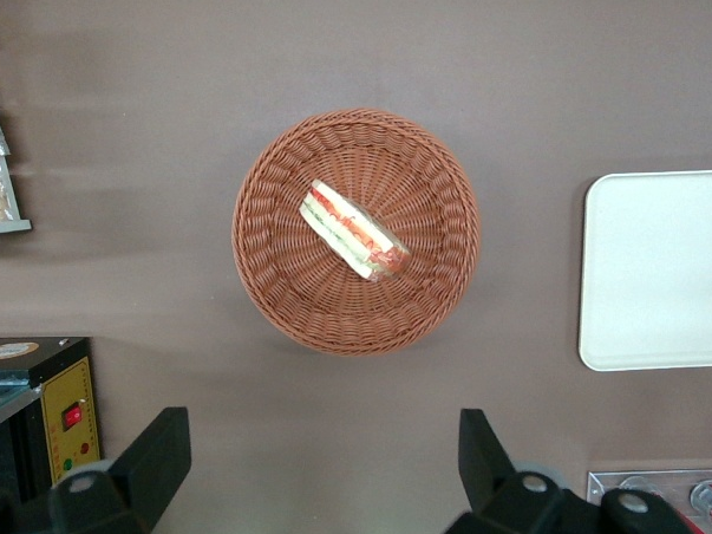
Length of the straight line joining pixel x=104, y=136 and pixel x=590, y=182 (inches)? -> about 24.5in
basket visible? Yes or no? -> yes
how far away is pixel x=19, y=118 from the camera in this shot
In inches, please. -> about 22.6in
